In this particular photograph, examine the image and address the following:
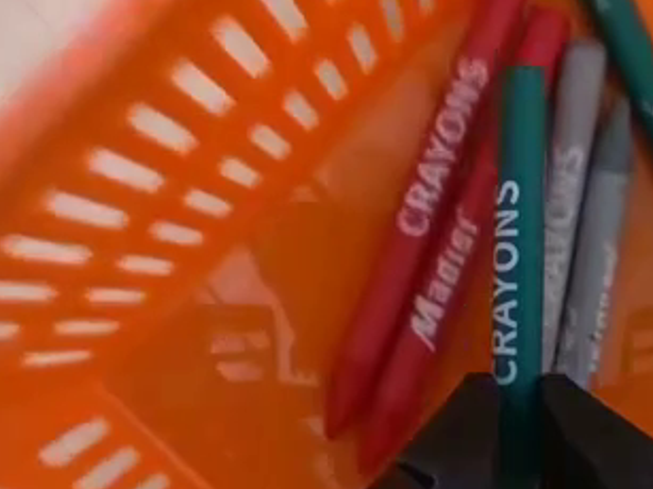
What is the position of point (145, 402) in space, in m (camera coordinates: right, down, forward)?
(-0.032, 0.029, 0.133)

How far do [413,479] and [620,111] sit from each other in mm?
80

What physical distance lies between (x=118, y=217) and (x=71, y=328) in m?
0.025

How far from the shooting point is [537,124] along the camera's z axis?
4.33 inches

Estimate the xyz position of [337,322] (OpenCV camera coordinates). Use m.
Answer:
(0.002, 0.014, 0.130)

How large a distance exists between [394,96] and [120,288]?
5.7 cm

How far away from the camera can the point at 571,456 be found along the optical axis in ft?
0.262

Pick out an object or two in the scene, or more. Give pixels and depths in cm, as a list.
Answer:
- grey crayon (575, 196): 11.4 cm
- green crayon (517, 258): 10.6 cm

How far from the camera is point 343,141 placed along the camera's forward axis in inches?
5.05

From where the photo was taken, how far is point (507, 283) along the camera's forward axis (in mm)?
106

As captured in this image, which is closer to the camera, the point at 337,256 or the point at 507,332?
the point at 507,332

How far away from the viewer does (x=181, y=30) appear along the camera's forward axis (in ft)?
0.266

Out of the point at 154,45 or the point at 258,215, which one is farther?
the point at 258,215

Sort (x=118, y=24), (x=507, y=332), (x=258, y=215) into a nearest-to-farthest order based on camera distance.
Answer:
(x=118, y=24) < (x=507, y=332) < (x=258, y=215)

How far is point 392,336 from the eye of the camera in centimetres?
12.3

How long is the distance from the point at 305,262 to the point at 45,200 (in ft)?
0.169

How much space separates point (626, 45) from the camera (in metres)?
0.116

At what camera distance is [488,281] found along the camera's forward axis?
0.123 meters
